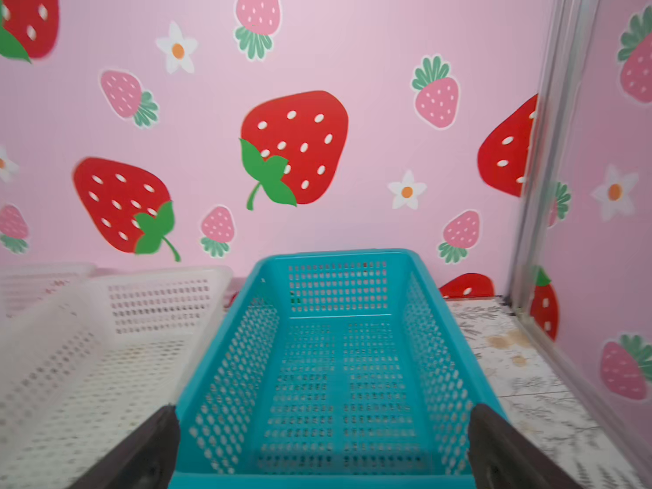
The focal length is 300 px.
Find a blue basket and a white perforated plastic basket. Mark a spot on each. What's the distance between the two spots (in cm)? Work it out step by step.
Blue basket: at (336, 386), depth ≈ 38.0 cm
White perforated plastic basket: at (17, 416), depth ≈ 35.1 cm
Offset in the image plane ≈ 38.2 cm
Depth offset = 38.0 − 35.1 = 2.9 cm
Distance = √(offset in the image plane² + depth offset²) = √(38.2² + 2.9²) = 38.3 cm
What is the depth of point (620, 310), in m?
0.354
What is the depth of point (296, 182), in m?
0.511
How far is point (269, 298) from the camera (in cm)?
47.5
